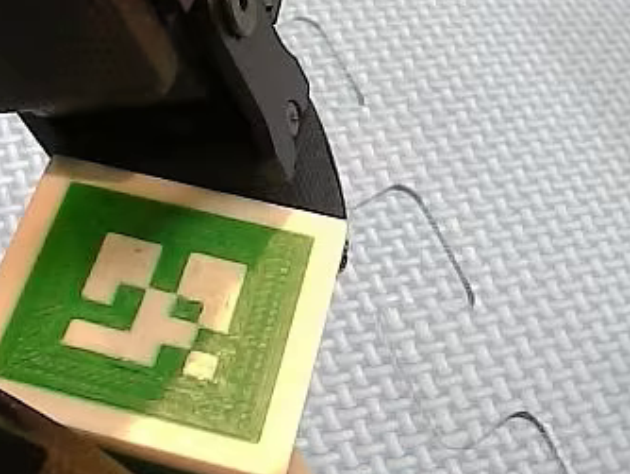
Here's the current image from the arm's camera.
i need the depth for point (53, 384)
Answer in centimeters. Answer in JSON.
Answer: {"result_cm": 12.7}
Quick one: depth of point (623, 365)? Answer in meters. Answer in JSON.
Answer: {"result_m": 0.225}
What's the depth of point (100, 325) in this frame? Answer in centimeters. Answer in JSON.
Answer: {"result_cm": 13.2}
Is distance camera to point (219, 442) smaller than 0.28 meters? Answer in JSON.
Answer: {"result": true}
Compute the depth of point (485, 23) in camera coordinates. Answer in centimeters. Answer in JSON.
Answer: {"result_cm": 29.8}
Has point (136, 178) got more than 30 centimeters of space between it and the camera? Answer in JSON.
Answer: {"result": false}
